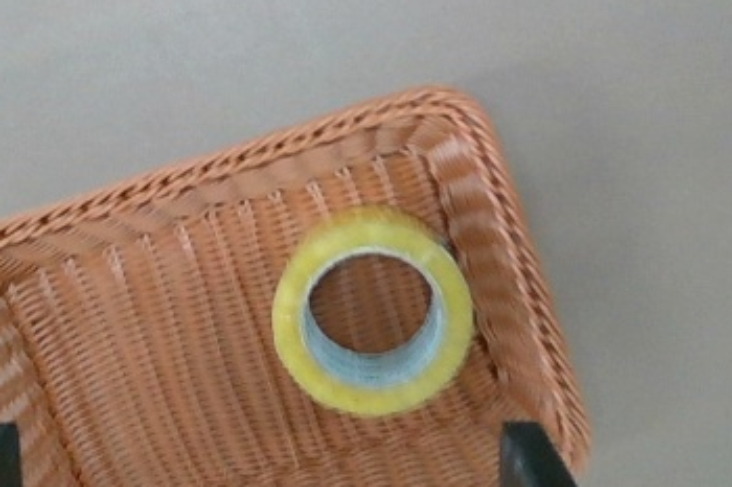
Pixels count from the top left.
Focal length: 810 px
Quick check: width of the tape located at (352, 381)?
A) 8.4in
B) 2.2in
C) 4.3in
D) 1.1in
C
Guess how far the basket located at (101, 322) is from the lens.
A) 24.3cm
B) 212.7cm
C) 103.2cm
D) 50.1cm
D
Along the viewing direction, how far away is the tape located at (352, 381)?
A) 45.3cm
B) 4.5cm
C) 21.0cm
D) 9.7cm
A
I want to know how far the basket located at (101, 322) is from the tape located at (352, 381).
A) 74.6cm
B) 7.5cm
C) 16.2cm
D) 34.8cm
C
